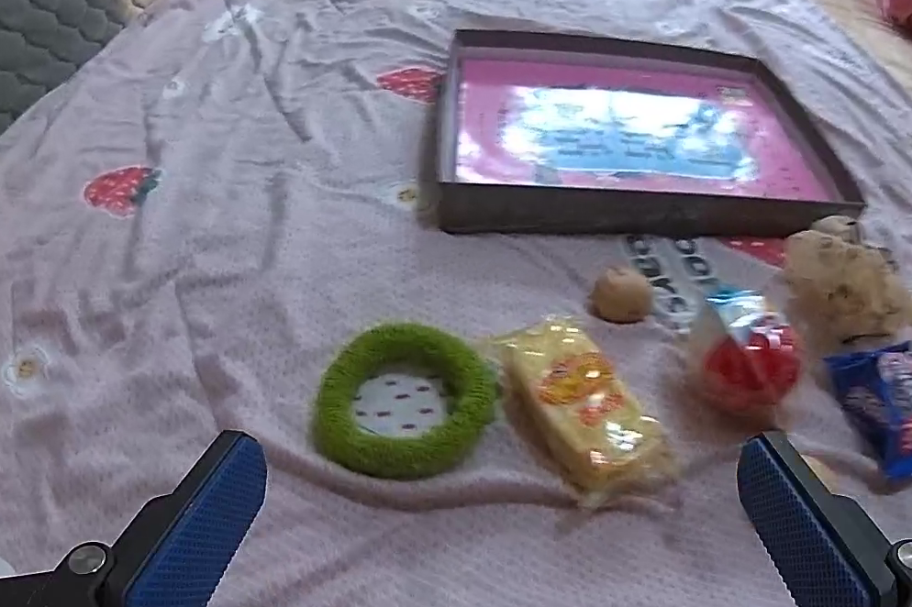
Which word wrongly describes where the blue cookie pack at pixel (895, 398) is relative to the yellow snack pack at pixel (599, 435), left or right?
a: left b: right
a
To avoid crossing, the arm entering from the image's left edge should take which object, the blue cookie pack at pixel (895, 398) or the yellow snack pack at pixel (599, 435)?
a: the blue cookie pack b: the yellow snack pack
b
